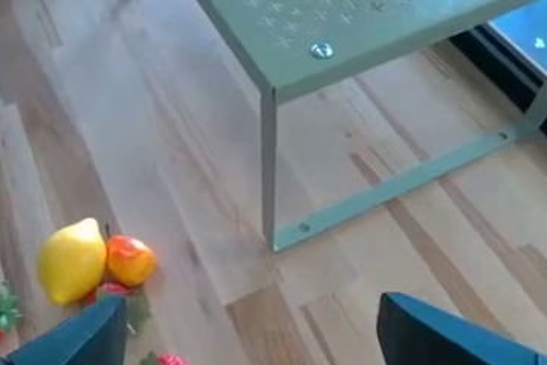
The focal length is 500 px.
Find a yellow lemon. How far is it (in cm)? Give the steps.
Location: (71, 261)
Edge pixels: (39, 275), (106, 250)
Apparent span = √((106 - 39)² + (275 - 250)²) = 72 px
Real span ≈ 4.5 cm
Depth = focal length × real span / apparent span = 500 × 4.5 / 72 = 31.2 cm
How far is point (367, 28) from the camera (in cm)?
22.5
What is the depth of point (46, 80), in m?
0.439
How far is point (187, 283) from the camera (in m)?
0.335
